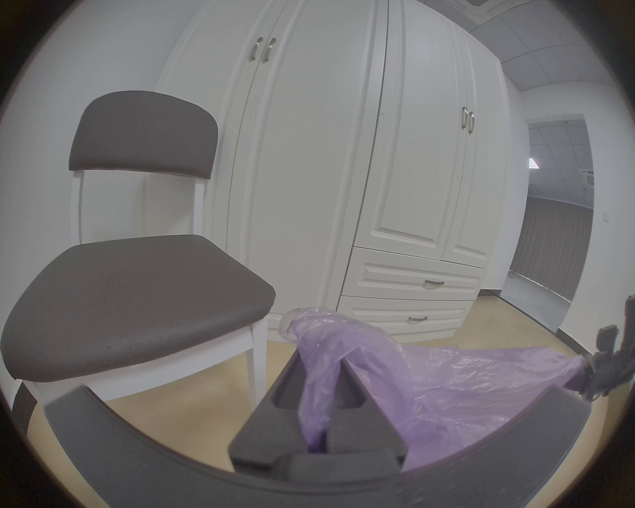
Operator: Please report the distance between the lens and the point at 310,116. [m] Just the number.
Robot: 0.413
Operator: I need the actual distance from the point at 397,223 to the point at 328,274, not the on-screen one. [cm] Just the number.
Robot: 29.0
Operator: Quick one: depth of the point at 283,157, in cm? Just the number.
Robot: 44.5
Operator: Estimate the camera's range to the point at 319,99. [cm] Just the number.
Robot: 39.8
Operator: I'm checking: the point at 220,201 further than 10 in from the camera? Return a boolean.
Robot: true
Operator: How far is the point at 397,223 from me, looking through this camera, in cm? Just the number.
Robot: 54.1
